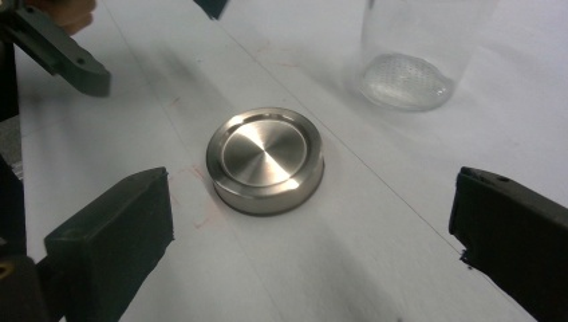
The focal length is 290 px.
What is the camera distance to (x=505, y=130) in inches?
7.62

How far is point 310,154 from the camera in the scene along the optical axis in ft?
0.563

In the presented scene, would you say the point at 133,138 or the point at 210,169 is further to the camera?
the point at 133,138

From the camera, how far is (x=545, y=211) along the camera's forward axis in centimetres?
6.4

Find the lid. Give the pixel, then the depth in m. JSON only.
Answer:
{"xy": [265, 160], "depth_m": 0.174}

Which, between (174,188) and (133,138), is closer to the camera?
(174,188)

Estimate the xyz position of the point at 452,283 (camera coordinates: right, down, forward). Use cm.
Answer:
(8.2, 6.0, 14.0)

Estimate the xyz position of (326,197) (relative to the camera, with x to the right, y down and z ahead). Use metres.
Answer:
(0.026, 0.022, 0.175)

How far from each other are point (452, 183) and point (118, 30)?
352mm

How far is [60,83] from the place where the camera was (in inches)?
10.48

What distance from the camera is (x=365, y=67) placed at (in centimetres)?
22.7

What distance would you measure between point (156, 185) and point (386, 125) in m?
0.169

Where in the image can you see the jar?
(414, 61)

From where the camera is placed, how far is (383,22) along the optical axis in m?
0.188

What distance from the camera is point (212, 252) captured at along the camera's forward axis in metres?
0.160

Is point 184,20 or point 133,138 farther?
point 184,20

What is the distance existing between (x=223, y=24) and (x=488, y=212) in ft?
1.000

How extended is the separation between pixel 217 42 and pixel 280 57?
71 millimetres

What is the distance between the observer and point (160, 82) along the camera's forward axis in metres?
0.256
